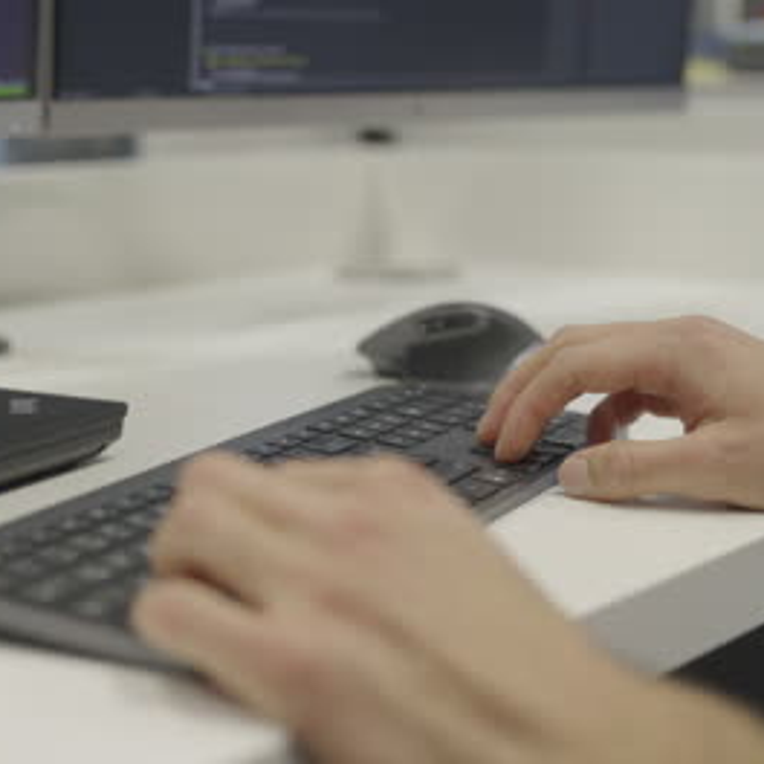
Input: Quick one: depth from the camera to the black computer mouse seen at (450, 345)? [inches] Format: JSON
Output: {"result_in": 64.9}
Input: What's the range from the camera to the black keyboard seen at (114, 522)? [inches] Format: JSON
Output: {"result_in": 48.0}
